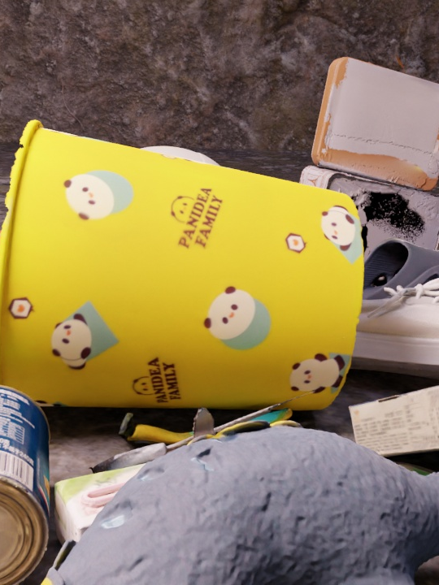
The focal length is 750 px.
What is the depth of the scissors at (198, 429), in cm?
46.8
